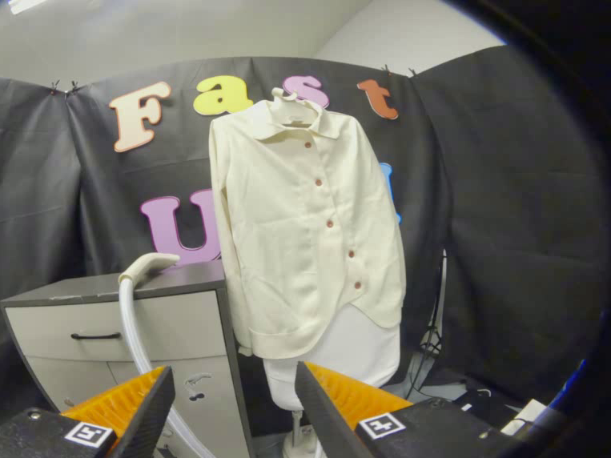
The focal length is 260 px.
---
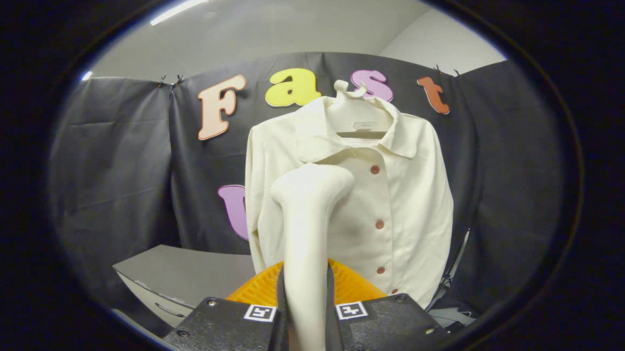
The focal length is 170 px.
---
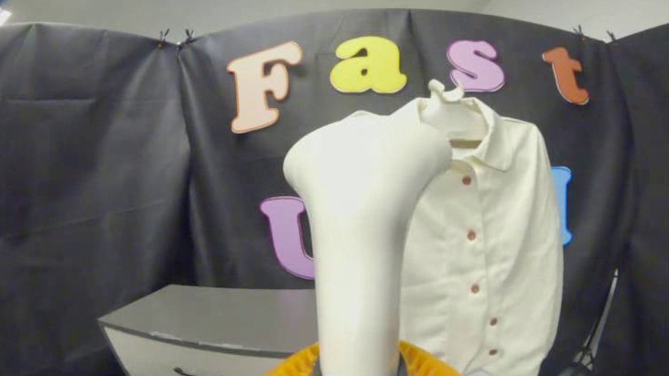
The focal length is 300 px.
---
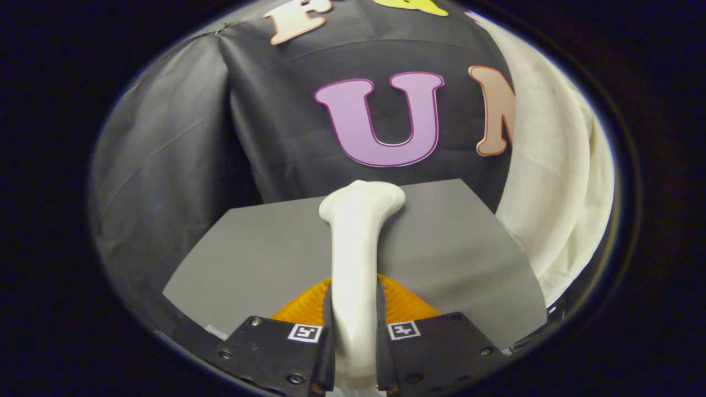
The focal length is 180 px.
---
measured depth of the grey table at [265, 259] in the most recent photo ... 20.9 cm
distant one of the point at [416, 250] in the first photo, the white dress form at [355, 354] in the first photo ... The point at [416, 250] in the first photo
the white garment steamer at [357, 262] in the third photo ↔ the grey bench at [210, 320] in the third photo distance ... 55.1 cm
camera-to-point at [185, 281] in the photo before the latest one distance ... 85.1 cm
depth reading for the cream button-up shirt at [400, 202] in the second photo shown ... 26.5 cm
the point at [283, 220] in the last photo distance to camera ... 28.7 cm
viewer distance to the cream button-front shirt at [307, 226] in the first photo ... 53.5 cm
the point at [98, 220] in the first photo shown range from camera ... 74.3 cm
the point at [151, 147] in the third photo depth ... 82.2 cm
